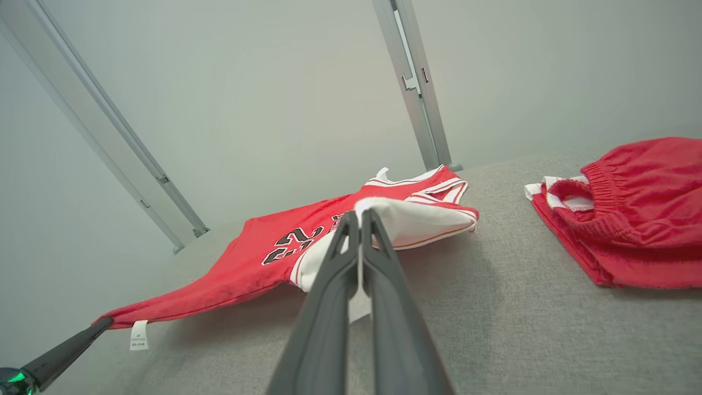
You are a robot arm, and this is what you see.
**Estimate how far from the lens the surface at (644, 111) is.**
53.9 cm.

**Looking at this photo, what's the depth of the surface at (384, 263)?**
7.7 cm.

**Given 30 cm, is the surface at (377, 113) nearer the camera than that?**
No.

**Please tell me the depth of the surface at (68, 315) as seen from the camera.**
70.7 cm.

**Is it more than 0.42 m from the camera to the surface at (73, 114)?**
Yes.

